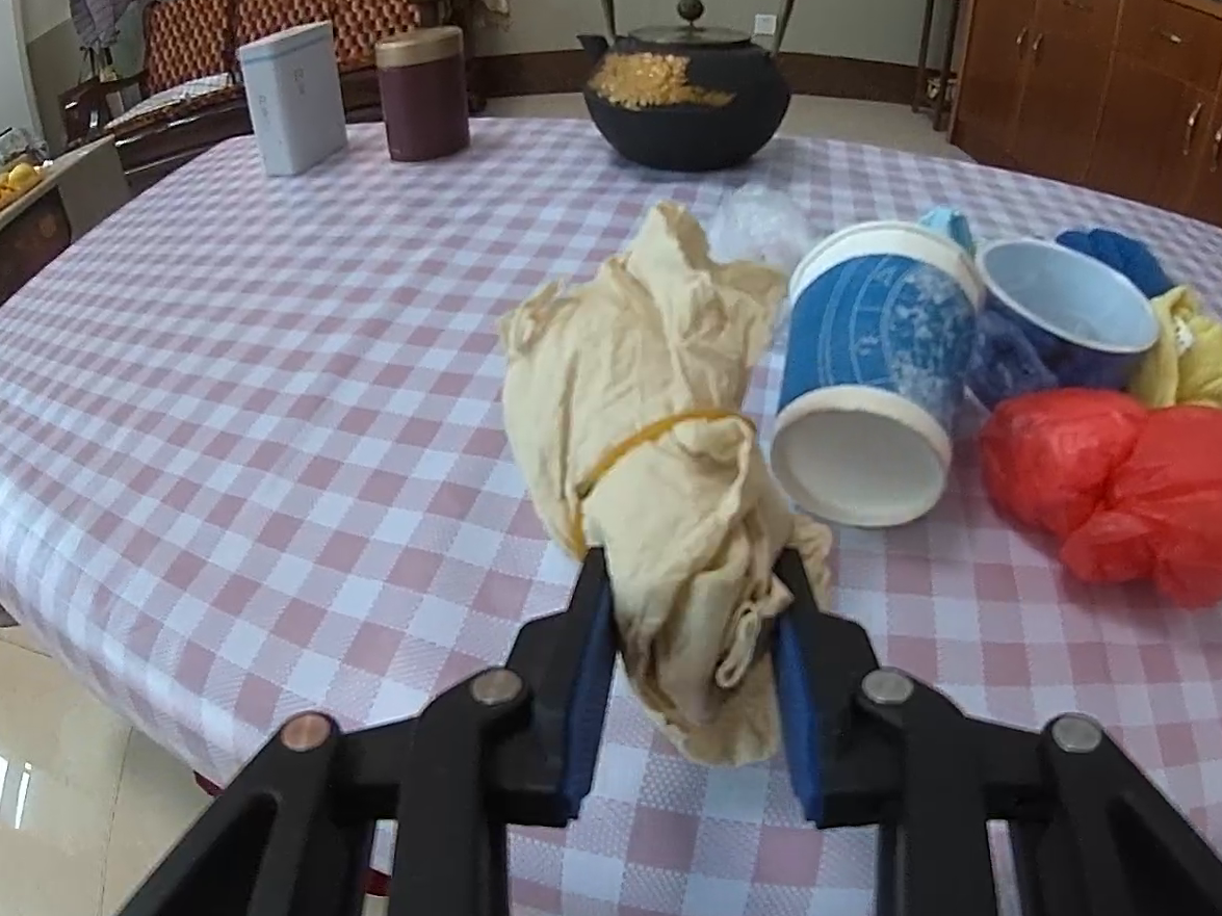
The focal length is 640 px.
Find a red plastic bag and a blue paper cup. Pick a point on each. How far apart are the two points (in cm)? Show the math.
Red plastic bag: at (1177, 506), depth ≈ 13.9 cm
Blue paper cup: at (883, 323), depth ≈ 17.8 cm
Gap across the image ≈ 9.7 cm
Depth gap = 17.8 − 13.9 = 3.9 cm
Distance = √(gap across the image² + depth gap²) = √(9.7² + 3.9²) = 10.5 cm
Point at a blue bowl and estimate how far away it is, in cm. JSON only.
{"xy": [1080, 314], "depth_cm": 24.8}
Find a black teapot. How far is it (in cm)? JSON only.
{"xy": [681, 98], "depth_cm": 36.8}
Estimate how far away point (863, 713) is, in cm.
7.1
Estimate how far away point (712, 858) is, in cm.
11.8
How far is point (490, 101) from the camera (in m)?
2.29
